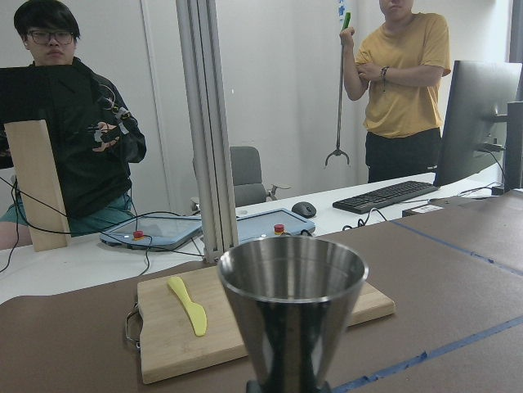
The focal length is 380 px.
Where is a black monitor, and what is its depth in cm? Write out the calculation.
Position in the image: (484, 86)
Edges: (469, 175), (488, 62)
Apparent span = √((488 - 469)² + (175 - 62)²) = 115 px
Real span ≈ 31.0 cm
Depth = focal length × real span / apparent span = 380 × 31.0 / 115 = 102.4 cm
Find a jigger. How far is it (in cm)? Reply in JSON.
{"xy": [304, 314], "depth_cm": 17.5}
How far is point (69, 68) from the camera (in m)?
1.104
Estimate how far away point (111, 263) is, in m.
1.039
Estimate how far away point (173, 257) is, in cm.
103.4
